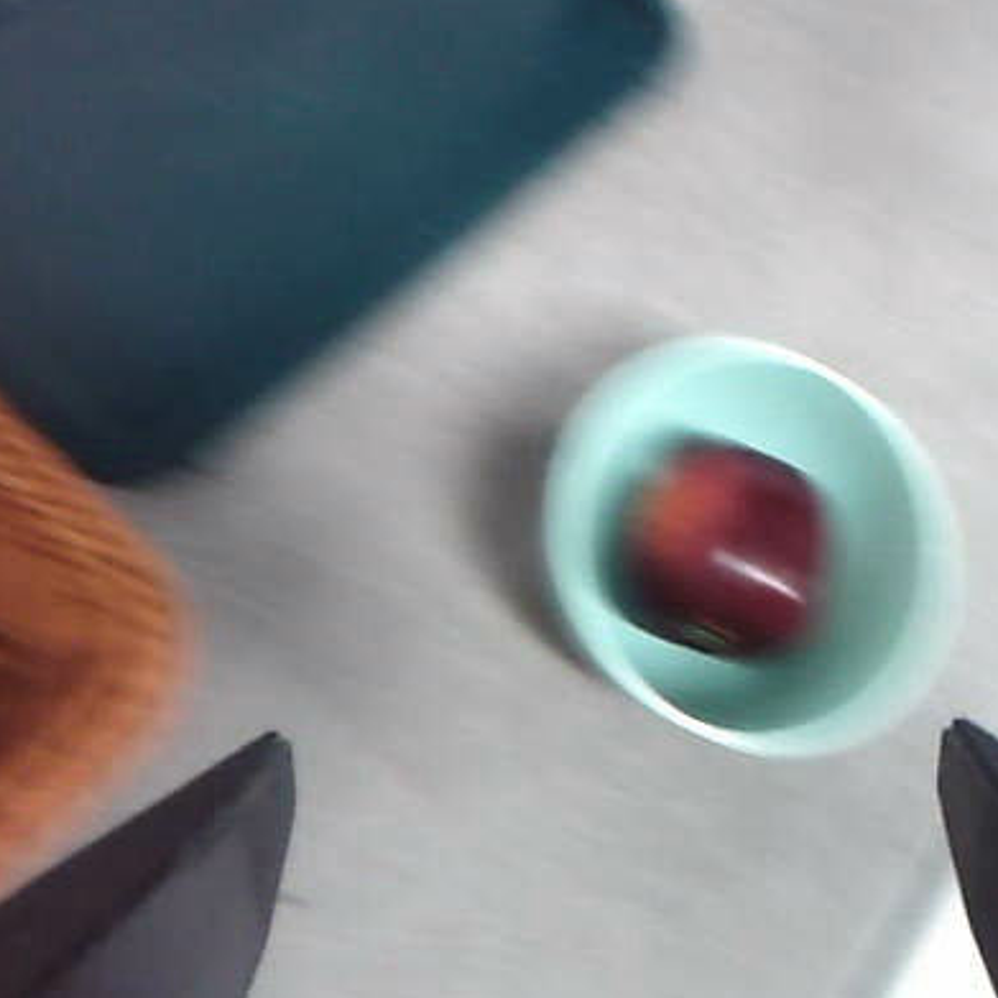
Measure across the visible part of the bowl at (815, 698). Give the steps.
Actual size ≈ 15.4 cm
Opposite edges: (561, 437), (946, 657)
Size in pixels = √((946 - 561)² + (657 - 437)²) = 443 px
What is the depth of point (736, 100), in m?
0.44
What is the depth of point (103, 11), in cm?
36.9
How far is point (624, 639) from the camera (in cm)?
36.3
